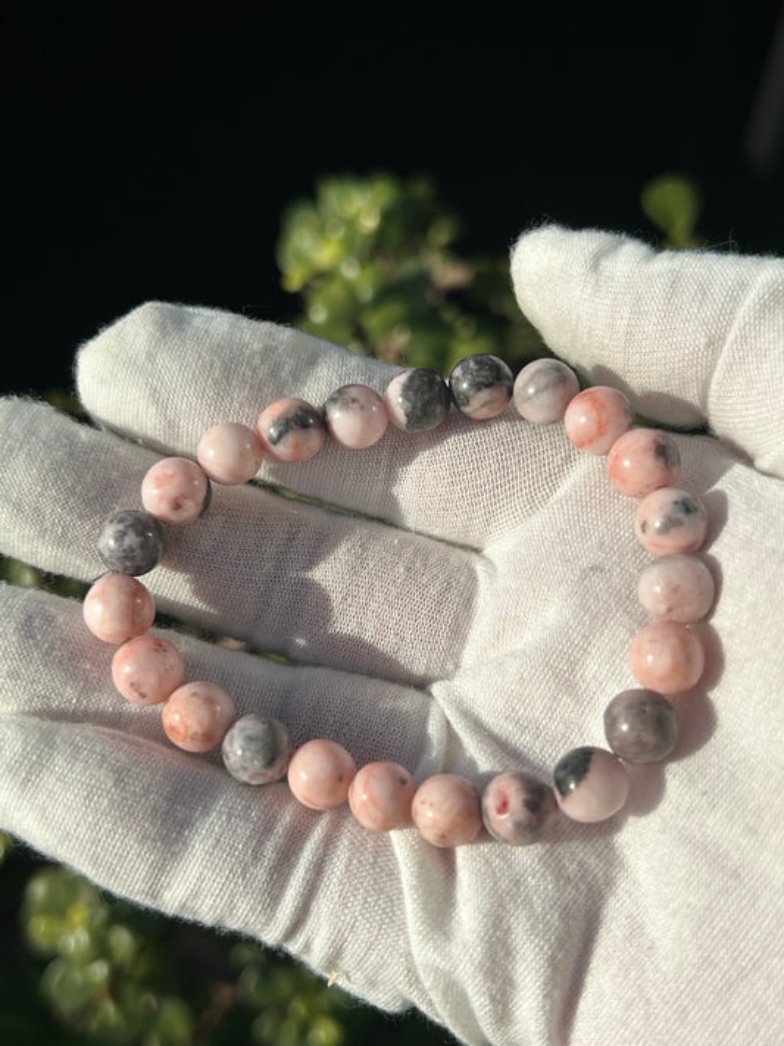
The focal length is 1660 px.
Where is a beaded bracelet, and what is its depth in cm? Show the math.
Pixel: (389, 781)
Opposite edges: (84, 614), (711, 596)
Size in the image = √((711 − 84)² + (614 − 596)²) = 627 px
Actual size ≈ 7.0 cm
Distance = focal length × actual size / size in the image = 1660 × 7.0 / 627 = 18.5 cm
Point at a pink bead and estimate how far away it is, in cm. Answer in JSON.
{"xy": [667, 658], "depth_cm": 18.1}
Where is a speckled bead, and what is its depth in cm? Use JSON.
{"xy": [517, 808], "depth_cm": 17.8}
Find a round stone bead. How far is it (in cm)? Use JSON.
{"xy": [590, 784], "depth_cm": 17.8}
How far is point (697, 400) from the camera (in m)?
0.19
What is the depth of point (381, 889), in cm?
18.0
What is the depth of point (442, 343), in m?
0.22
